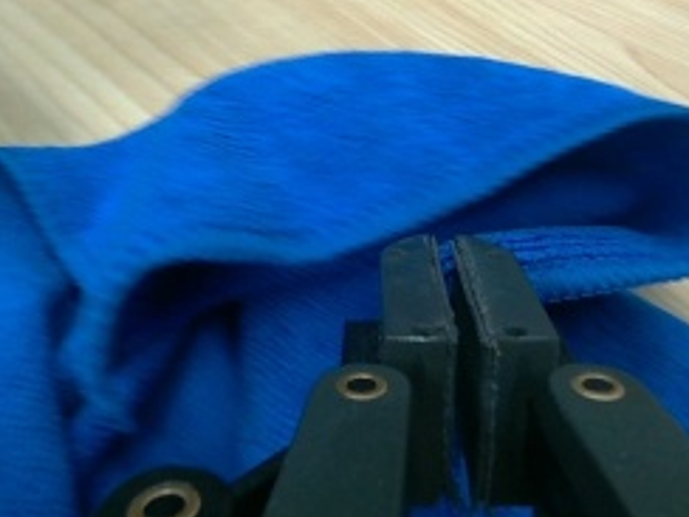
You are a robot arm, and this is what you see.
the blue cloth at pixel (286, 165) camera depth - 0.140 metres
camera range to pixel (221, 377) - 0.133 metres
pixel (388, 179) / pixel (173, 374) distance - 0.061 metres
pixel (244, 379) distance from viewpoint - 0.130 metres
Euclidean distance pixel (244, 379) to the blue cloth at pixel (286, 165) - 0.048 metres
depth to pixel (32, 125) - 0.209 metres
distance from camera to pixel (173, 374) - 0.133 metres
